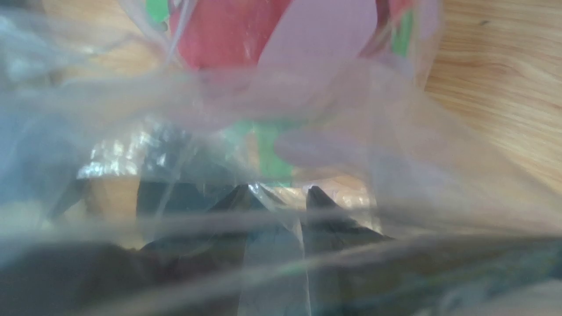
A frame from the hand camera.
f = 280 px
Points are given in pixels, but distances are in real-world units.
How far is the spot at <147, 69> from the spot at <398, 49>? I get 0.191 metres.
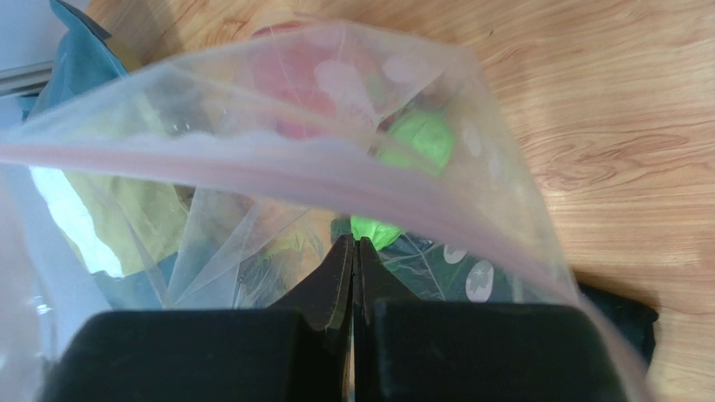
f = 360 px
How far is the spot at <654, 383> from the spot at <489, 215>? I get 0.195 metres.
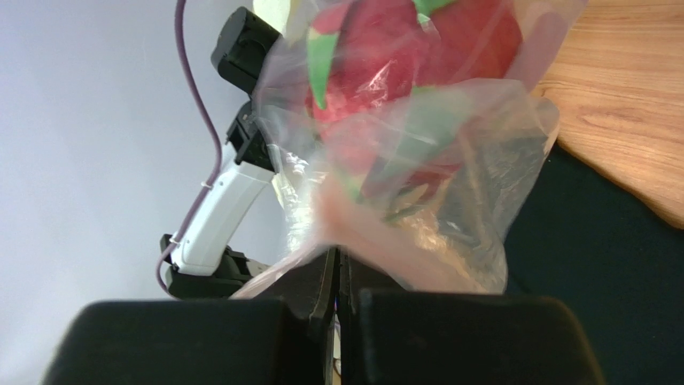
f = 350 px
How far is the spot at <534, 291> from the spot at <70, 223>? I get 0.857 metres.
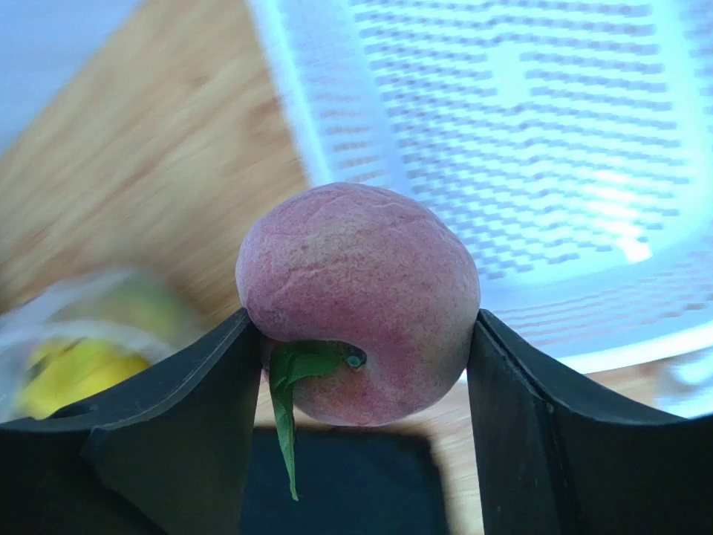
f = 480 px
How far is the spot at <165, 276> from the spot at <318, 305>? I get 0.392 metres.
